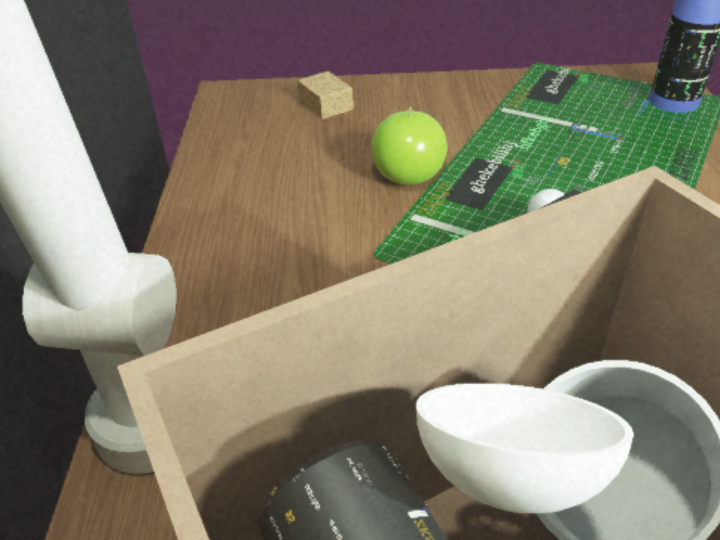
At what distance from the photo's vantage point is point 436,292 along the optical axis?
33.8 centimetres

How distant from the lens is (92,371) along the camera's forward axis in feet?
1.467

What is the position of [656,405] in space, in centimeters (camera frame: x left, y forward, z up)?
(-16.5, 37.8, -7.5)

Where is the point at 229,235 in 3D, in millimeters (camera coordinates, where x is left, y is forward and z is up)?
(136, 707, 36)

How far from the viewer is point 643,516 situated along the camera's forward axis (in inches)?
14.18

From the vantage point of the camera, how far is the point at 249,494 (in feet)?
1.184

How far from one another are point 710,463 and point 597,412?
0.091m

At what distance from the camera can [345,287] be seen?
0.311 m

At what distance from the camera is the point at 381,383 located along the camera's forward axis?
0.360 m

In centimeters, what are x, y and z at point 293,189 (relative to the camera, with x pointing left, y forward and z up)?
(7.5, 76.9, 9.1)

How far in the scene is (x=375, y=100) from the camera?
3.041 feet

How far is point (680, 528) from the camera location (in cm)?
35.2

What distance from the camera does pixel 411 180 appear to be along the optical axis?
0.739 meters

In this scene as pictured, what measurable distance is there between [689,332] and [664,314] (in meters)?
0.018

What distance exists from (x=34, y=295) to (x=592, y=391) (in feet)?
1.080

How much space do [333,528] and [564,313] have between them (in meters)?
0.206
